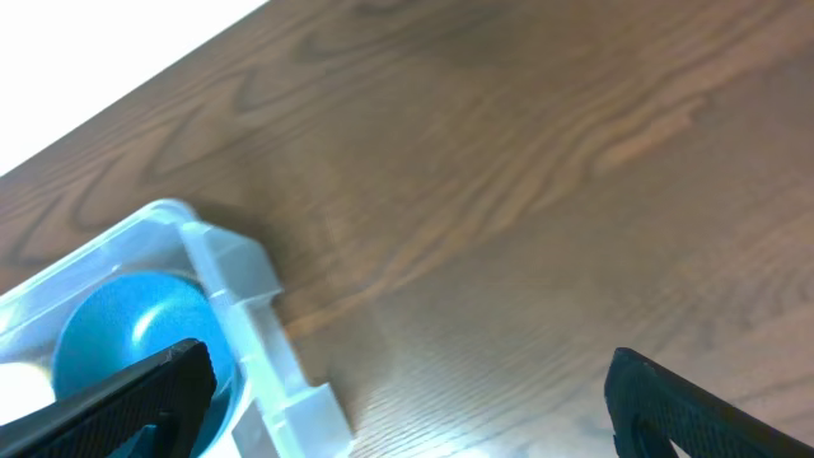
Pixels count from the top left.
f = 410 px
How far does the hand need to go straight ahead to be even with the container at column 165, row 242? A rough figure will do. 0.24 m
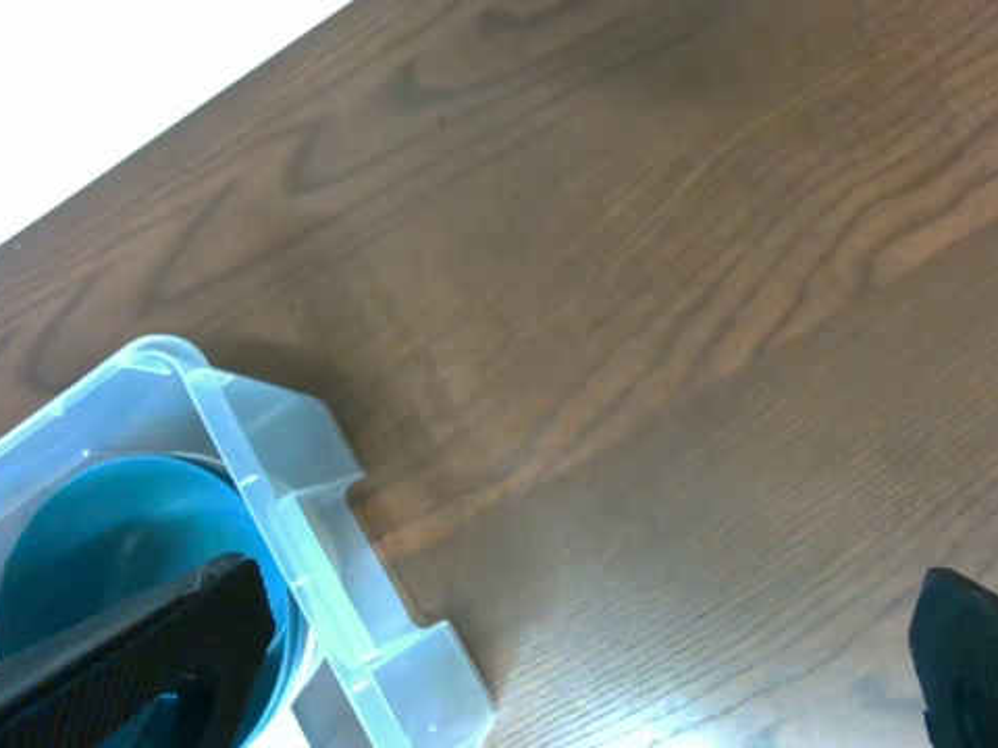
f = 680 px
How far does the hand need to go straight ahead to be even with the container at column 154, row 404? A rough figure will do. 0.23 m
